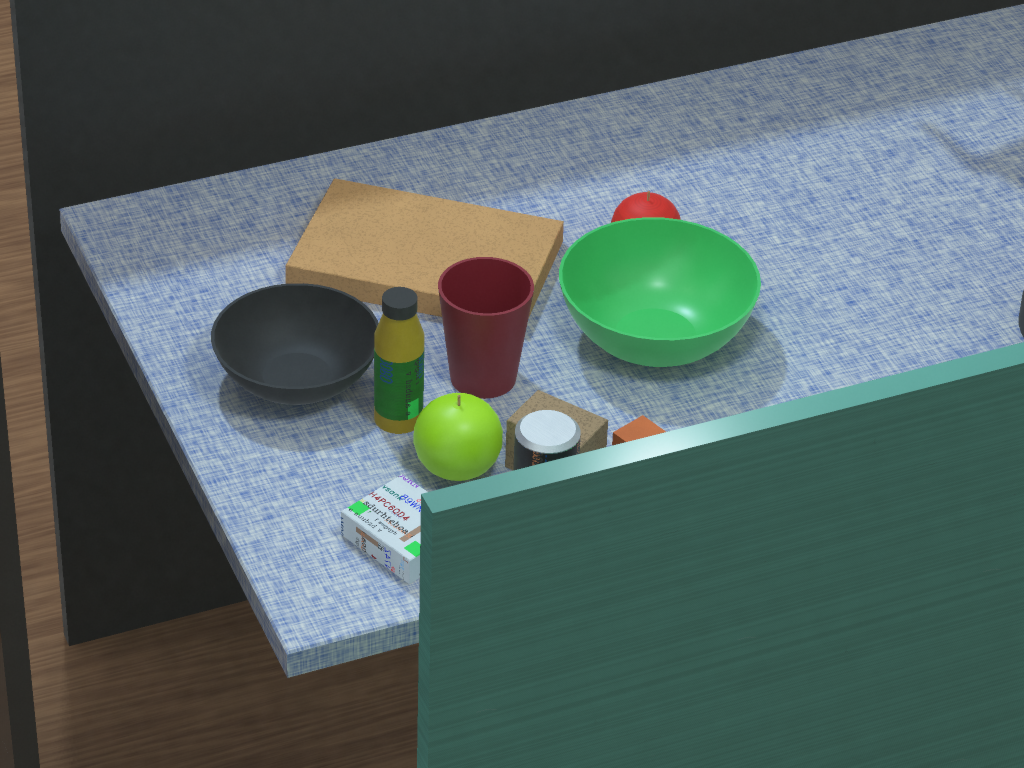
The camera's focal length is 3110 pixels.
> Is the bottle at (398,363) in excess of 6 m from the lens? (yes/no)
No.
> distance from the box at (388,526) to the bottle at (398,363), in m? Leave out the unit.
0.16
> What depth would a depth sensor at the camera report for the box at (388,526), in m? Leave out the unit.
2.56
> Determine whether point (686,678) or the bowl at (295,342) is closer to the camera.
point (686,678)
> Is the camera closer to point (1002,151) than to point (442,606)? (yes/no)
No.
> When you look at this photo, can you tell me which of the two, point (1017,188) or point (913,579), is positioned farther away from the camera that took it?
point (1017,188)
> How far would I have to move to get from point (686,678) to point (1017,188) in a straight line, in m? Leave out the unit.
0.99
> Compute the norm of the vector from the bowl at (295,342) to point (913,579). Answer in m. Leave out the unit.
0.76
